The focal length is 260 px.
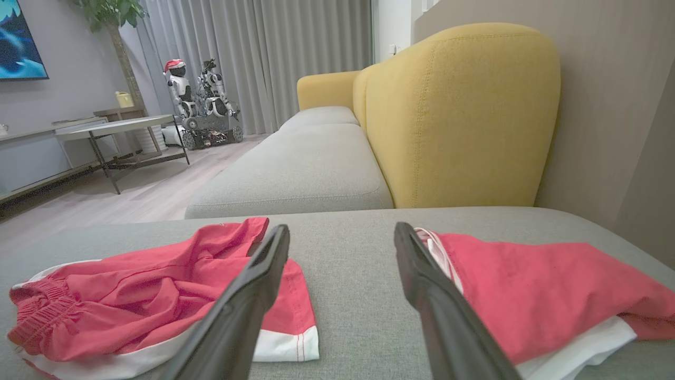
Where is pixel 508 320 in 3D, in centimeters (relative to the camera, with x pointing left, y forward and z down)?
(-13.8, 20.7, 8.8)

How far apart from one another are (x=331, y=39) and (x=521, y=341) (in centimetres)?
380.8

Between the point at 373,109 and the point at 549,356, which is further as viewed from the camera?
the point at 373,109

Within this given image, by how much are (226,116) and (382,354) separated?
3.574 meters

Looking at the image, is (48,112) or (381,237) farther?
(48,112)

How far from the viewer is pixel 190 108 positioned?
10.793 ft

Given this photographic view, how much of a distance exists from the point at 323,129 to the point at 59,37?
2.852 metres

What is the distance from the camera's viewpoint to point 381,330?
0.779 feet

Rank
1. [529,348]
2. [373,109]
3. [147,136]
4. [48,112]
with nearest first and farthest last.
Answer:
[529,348], [373,109], [48,112], [147,136]

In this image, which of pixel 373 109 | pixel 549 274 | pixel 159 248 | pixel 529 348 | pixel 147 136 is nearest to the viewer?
pixel 529 348

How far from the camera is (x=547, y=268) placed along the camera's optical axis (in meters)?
0.243

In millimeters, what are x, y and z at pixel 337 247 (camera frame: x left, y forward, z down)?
(0, 356, 50)

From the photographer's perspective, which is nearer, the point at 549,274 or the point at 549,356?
the point at 549,356

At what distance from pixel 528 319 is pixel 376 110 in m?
0.975

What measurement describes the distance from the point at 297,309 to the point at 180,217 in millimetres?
1409

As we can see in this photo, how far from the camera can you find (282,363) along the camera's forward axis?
0.714 feet

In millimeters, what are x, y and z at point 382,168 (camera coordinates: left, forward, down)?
(-155, 909, -150)

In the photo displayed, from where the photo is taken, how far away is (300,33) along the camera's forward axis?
3.221 metres

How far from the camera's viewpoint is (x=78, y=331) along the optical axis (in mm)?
234

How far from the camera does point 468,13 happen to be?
35.39 inches

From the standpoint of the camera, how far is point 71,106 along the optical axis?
230.8 centimetres

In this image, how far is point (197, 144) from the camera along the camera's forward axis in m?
3.100

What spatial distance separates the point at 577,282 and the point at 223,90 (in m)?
3.681
